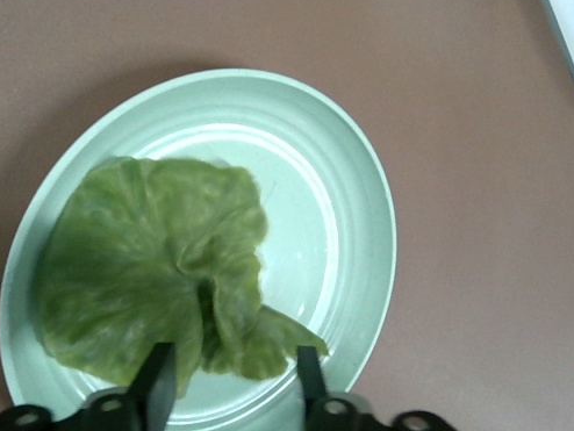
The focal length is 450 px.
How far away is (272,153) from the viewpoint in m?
0.221

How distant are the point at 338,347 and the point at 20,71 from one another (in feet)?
0.689

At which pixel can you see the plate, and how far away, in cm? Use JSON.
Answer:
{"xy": [364, 196], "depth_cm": 24.7}

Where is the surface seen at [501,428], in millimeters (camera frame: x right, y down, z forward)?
(200, 199, 430)

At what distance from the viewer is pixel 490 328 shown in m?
0.387

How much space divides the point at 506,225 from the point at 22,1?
0.358 metres

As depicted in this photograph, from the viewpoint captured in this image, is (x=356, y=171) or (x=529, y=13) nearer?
(x=356, y=171)

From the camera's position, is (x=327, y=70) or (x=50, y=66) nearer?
(x=50, y=66)

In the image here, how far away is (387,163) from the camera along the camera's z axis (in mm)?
281

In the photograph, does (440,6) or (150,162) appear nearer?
(150,162)

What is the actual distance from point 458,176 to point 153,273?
229 millimetres

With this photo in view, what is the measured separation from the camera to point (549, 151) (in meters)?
0.392

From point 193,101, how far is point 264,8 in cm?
6.6

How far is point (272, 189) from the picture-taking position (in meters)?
0.227

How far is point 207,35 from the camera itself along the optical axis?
0.200m

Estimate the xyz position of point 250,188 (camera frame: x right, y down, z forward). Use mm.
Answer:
(-17, -13, 210)

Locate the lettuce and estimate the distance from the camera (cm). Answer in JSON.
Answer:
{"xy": [156, 277], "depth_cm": 19.3}

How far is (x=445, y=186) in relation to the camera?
0.318m

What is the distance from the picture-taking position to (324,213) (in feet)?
0.811
